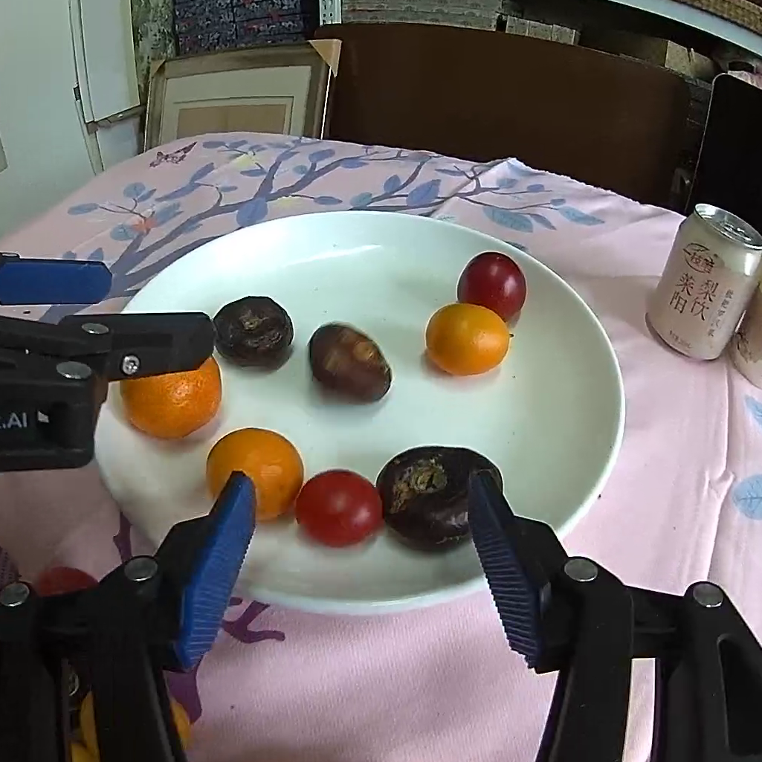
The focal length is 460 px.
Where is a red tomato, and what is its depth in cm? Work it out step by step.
Pixel: (337, 507)
Opposite edges: (301, 526), (376, 489)
Size in pixels = √((376 - 301)² + (526 - 489)²) = 84 px
Actual size ≈ 2.9 cm
Depth = focal length × actual size / size in pixels = 460 × 2.9 / 84 = 15.9 cm
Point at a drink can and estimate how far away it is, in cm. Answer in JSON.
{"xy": [705, 289], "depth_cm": 21.5}
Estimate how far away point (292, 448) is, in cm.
16.3
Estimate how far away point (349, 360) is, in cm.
19.9
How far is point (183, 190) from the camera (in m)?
0.423
